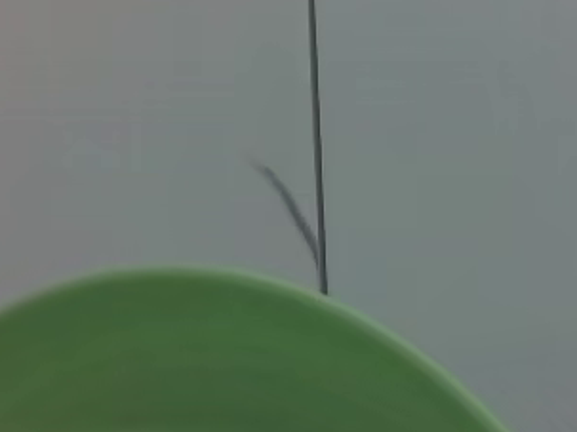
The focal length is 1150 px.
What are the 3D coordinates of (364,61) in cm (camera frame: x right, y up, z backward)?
(3.6, 7.4, -54.8)

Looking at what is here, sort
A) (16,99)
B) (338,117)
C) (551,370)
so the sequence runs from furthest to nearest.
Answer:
(16,99), (338,117), (551,370)

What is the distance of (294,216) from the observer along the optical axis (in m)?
0.549

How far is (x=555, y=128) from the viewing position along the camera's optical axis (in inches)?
19.47

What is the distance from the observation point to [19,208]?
62.6cm

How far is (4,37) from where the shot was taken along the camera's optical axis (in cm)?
65.7

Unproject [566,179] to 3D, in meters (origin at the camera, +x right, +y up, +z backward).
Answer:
(0.119, 0.016, -0.488)

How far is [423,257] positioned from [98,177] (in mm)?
190

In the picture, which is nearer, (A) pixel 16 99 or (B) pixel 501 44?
(B) pixel 501 44

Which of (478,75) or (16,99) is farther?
(16,99)

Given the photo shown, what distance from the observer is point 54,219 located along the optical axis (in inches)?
24.16

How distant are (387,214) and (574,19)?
0.119 m

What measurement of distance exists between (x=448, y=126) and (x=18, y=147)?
0.247 meters

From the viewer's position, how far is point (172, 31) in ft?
1.986

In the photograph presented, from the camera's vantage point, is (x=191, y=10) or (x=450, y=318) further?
(x=191, y=10)

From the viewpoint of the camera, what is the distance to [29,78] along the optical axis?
643 millimetres

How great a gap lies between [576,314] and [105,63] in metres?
0.289

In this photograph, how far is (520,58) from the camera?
50.9 cm

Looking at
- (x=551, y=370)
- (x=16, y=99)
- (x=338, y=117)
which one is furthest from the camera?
(x=16, y=99)

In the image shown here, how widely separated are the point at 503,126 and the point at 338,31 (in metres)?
0.101

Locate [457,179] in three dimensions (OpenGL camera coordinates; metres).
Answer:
(0.076, 0.016, -0.512)

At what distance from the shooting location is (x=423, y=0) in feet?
1.768

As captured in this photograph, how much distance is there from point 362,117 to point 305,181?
1.62 inches
